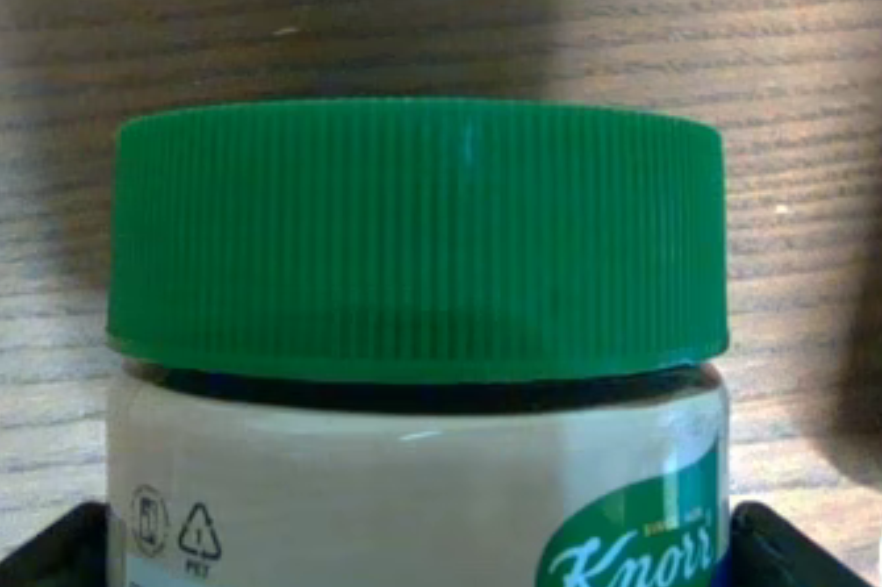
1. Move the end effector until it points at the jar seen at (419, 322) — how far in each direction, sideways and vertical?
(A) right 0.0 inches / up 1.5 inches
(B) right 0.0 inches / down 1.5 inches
(A)
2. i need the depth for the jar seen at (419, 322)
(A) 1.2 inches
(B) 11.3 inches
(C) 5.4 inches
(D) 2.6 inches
(D)
